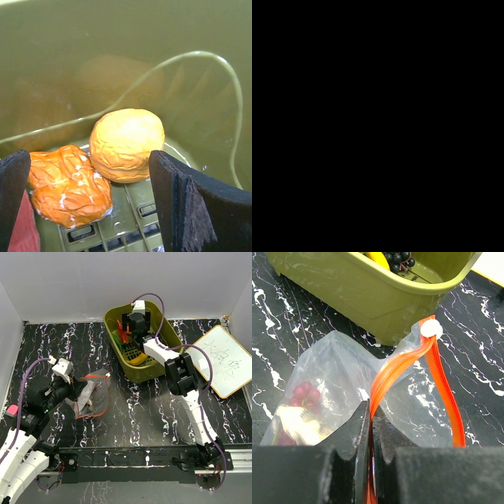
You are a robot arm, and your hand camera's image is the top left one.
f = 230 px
The forward offset of the round orange at pixel (127,144) from the gripper's fingertips along the approach axis is 0.011m.
